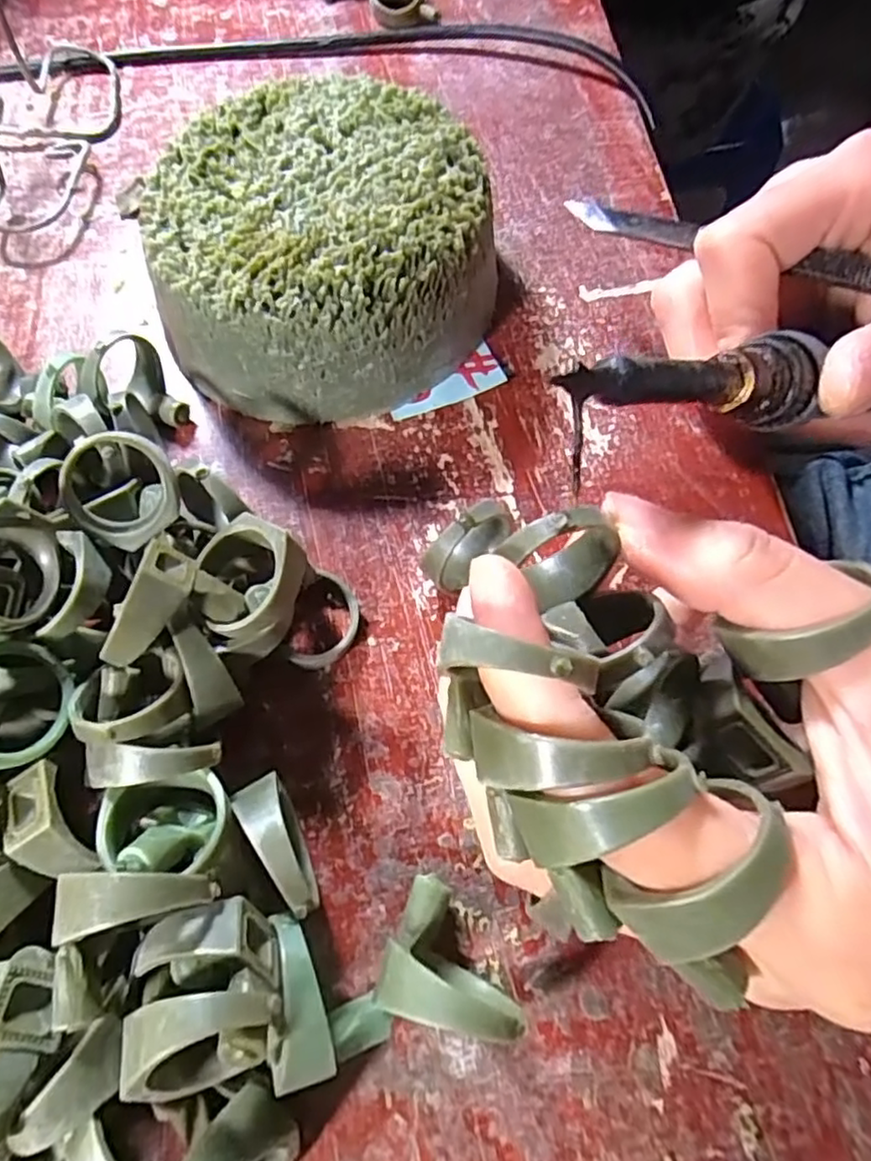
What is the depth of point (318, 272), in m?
0.183
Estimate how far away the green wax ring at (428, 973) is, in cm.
13.3
